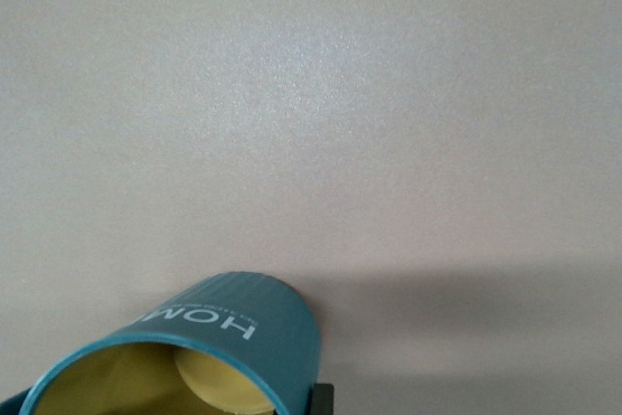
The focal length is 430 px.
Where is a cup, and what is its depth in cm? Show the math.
Position in the image: (225, 356)
Edge pixels: (35, 383), (308, 396)
Apparent size = sqrt((308 - 35)^2 + (396 - 383)^2) = 273 px
True size ≈ 8.0 cm
Distance from the camera = focal length * true size / apparent size = 430 * 8.0 / 273 = 12.6 cm
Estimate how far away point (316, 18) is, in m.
0.193
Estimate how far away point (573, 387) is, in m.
0.206
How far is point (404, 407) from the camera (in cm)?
21.4
